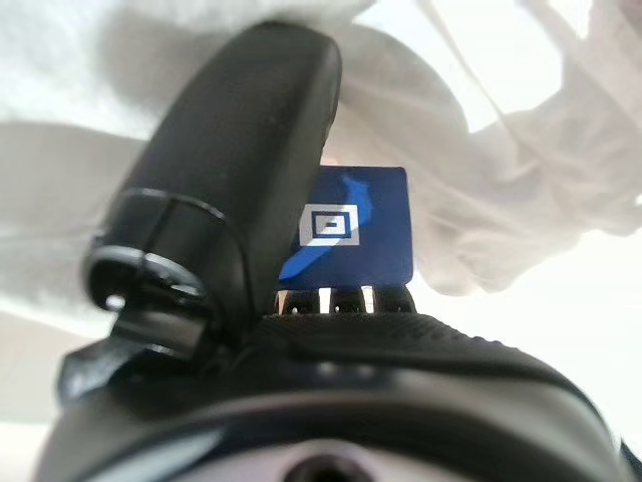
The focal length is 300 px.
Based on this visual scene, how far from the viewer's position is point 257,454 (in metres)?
0.044

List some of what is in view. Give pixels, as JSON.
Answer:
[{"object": "blue label", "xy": [351, 226]}, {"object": "white cloth", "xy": [502, 171]}]

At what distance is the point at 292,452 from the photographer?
4.5 cm

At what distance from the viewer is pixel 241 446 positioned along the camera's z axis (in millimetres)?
44

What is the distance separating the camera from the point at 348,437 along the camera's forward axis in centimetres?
4.5

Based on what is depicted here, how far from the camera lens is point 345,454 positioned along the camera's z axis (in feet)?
0.148

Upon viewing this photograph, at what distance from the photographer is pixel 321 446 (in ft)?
0.148
